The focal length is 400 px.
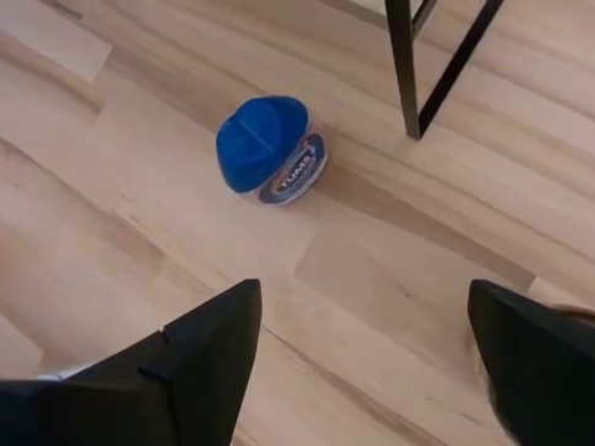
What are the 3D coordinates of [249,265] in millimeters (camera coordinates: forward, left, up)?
(332, 38, -35)

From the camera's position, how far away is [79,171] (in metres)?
0.40

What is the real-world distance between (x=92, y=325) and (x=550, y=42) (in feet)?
1.45

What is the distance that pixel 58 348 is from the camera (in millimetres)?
381

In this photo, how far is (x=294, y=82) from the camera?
33.8 centimetres

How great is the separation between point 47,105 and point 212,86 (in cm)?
18.1

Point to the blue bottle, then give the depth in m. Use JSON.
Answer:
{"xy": [267, 149], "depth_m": 0.243}

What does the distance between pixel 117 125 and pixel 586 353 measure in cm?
40.7

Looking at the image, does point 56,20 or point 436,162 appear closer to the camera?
point 436,162

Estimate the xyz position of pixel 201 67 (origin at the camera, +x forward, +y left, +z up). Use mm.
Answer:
(368, 85, 139)

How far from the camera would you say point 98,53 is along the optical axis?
1.332ft

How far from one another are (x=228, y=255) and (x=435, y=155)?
18.4 centimetres

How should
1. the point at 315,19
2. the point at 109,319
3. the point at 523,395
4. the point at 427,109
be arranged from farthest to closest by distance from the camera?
the point at 109,319 > the point at 315,19 > the point at 427,109 > the point at 523,395

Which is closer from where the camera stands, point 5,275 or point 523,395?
point 523,395

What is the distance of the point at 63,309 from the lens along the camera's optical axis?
38.4 centimetres

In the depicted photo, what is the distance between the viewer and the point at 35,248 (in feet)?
1.32

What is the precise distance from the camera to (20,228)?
41.1cm

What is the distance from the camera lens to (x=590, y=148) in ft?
0.86
